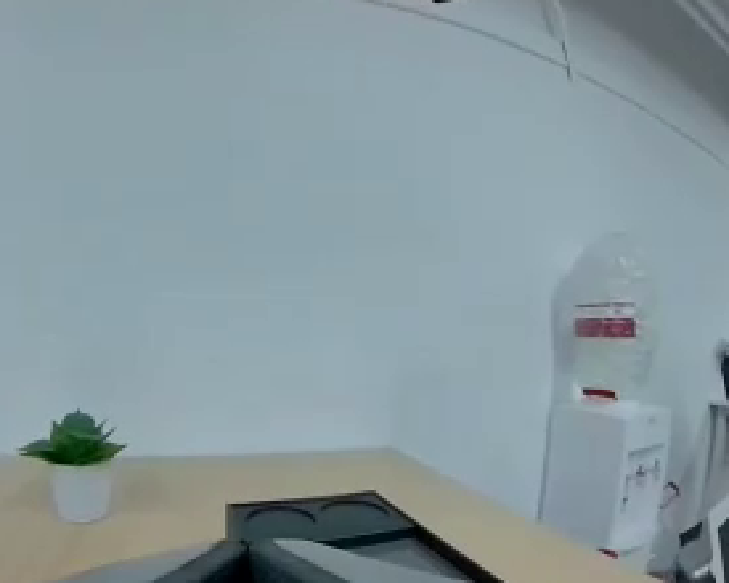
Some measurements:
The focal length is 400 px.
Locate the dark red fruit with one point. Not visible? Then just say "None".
None
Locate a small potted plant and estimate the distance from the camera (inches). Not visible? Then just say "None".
(78, 467), 16 in
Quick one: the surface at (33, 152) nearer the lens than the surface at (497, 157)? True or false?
True.
